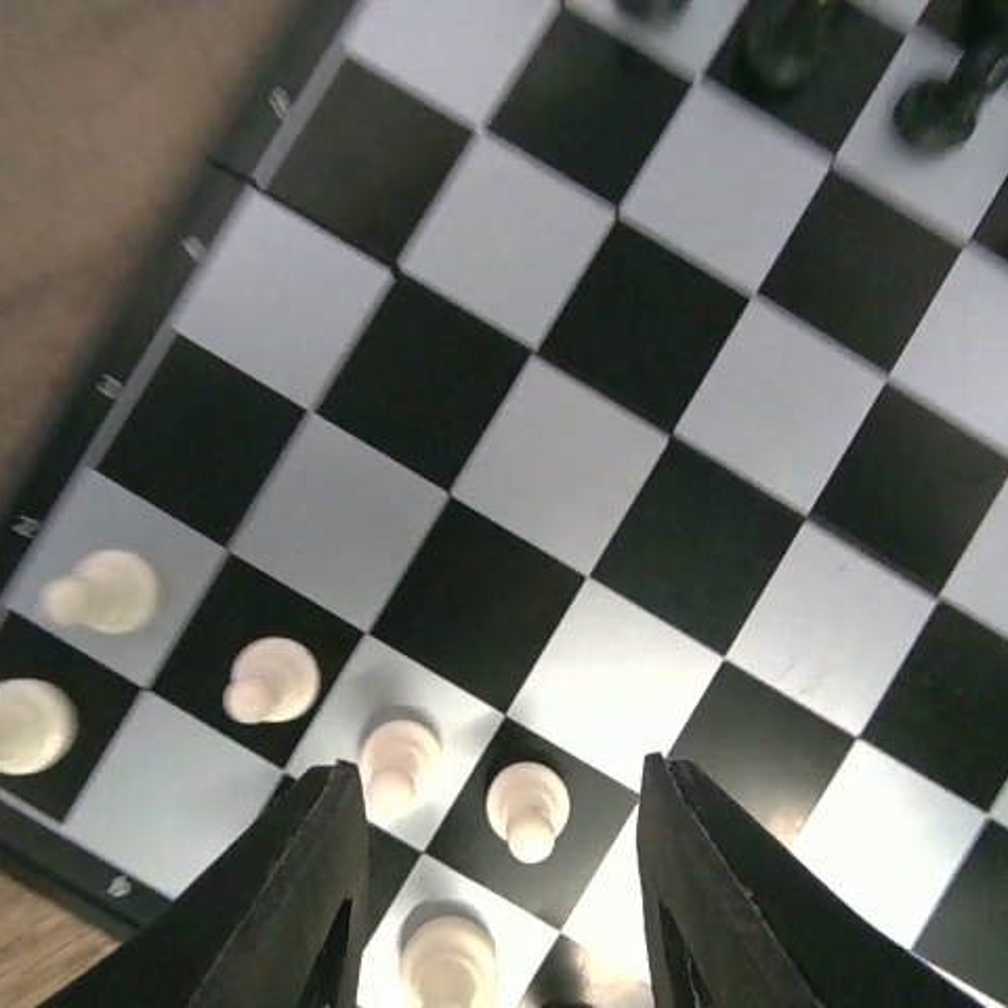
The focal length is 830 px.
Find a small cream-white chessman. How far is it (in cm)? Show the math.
Pixel: (110, 593)
Endpoints: (99, 551), (99, 631)
Span in pixels = 631 - 551 = 80 px
Actual span ≈ 1.5 cm
Depth = focal length * actual span / span in pixels = 830 * 1.5 / 80 = 15.6 cm
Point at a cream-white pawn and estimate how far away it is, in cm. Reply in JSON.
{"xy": [17, 729], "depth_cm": 14.9}
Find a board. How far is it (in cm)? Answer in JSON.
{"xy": [559, 376], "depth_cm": 16.2}
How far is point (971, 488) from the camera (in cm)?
16.4
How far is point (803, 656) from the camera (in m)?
0.163
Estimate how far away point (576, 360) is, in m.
0.162
